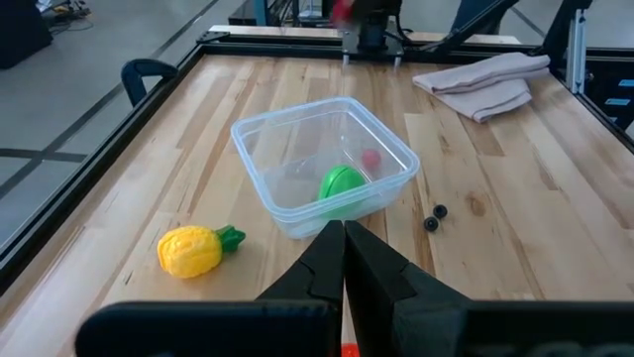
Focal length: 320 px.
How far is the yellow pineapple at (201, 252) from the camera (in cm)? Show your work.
Physical size ≈ 4.5 cm
Endpoints: (201, 226), (201, 275)
Size in pixels = 275 - 226 = 49 px
Depth = focal length · physical size / size in pixels = 320 · 4.5 / 49 = 29.4 cm
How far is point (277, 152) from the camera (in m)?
0.452
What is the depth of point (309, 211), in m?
0.300
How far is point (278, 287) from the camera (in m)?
0.063
